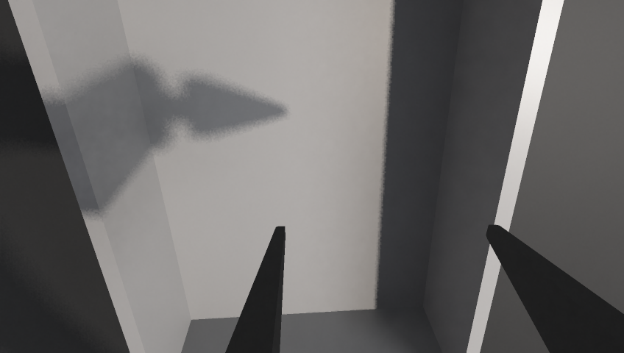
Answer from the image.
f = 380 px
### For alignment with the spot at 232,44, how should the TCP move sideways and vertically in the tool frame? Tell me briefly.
Shift 2.5 in to the left and 1.6 in up.

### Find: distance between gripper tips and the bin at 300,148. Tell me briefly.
About 4.7 in straight-line.

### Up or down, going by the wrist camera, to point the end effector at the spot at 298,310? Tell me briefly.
Down in the wrist-cam view.

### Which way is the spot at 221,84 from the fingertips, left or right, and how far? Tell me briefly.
Maybe 2.8 in to the left.

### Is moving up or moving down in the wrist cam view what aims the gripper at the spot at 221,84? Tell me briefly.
Shift up, then it points at the spot at 221,84.

